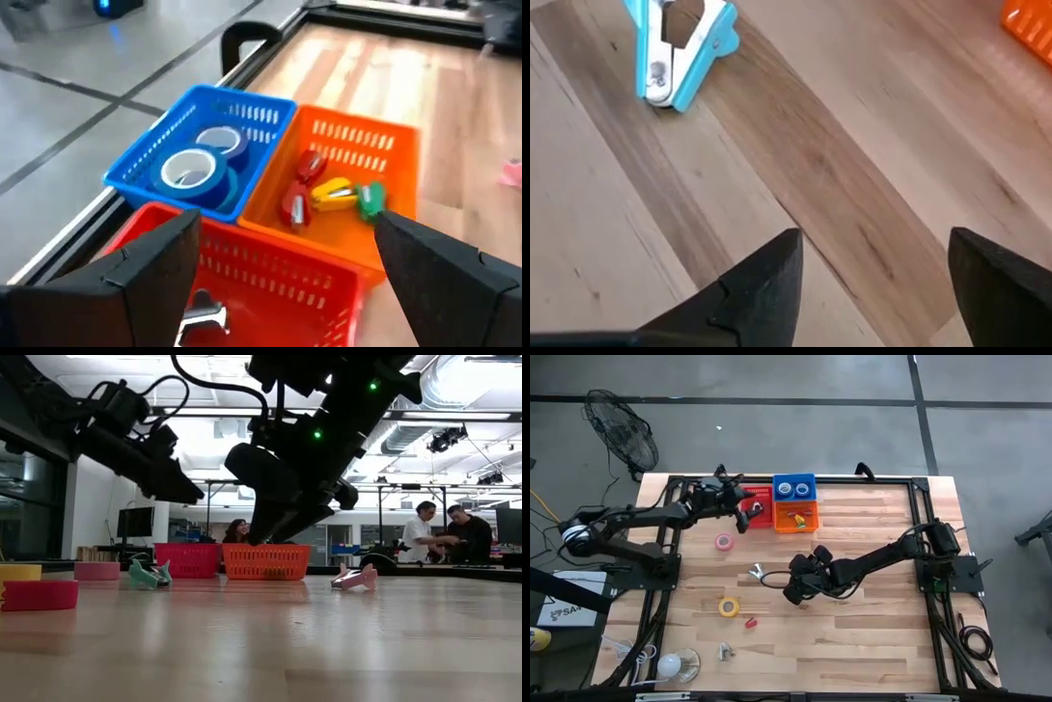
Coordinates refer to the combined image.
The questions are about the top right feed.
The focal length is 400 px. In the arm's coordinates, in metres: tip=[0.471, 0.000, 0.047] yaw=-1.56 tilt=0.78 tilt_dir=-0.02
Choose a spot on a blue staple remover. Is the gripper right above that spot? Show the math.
Blue staple remover: pixel (658, 65)
Where the gripper would land: (868, 277)
Error right in the image ≈ -0.090 m
Error up in the image ≈ 0.085 m
Image right, in the arm's axes = (cos(yaw), sin(yaw)) = (cos(-1.56), sin(-1.56)) = (0.011, -1.000)
Image up, in the arm's axes = (-sin(yaw), cos(yaw)) = (1.000, 0.011)
Move = error right × image right + error up × image up = -0.090 × (0.011, -1.000) + 0.085 × (1.000, 0.011) = (0.084, 0.091) m
New position = tip + move = (0.471, 0.000) + (0.084, 0.091) = (0.555, 0.091) m
Length of the move = √(0.084² + 0.091²) = 0.124 m
Lined up (within 0.02 m)? 0.124 ≥ 0.02, so no
